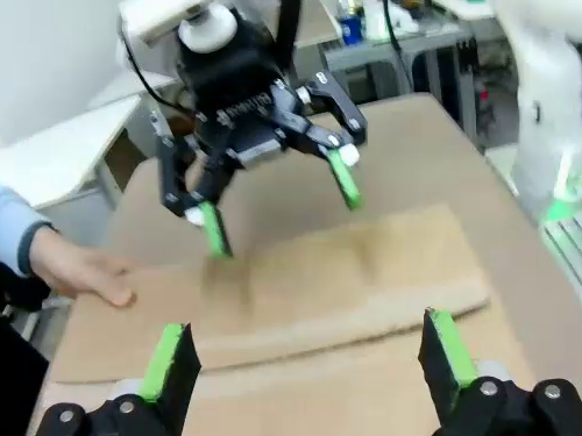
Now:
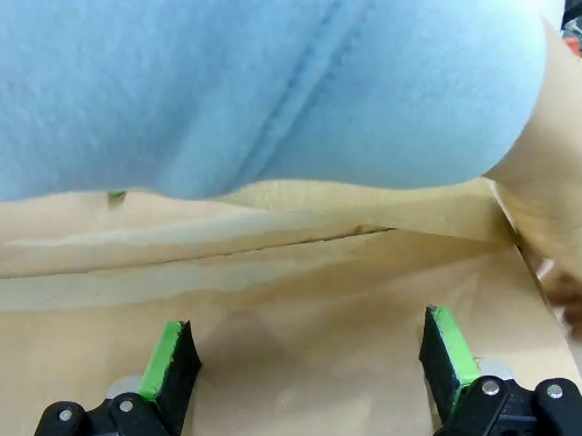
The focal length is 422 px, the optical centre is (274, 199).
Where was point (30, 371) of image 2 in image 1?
out of view
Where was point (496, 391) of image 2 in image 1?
on the gripper
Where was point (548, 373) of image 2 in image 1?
hidden
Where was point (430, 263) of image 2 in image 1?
hidden
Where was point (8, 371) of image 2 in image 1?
out of view
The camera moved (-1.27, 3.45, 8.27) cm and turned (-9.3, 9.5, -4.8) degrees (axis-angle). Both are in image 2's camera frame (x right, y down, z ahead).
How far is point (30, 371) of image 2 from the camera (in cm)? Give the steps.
Match in image 1: out of view, so can't triangulate
Estimated depth ≈ 15.1 cm
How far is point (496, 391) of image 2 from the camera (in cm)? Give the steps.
Match in image 1: it moves with the camera, so can't triangulate
Estimated depth ≈ 8.8 cm
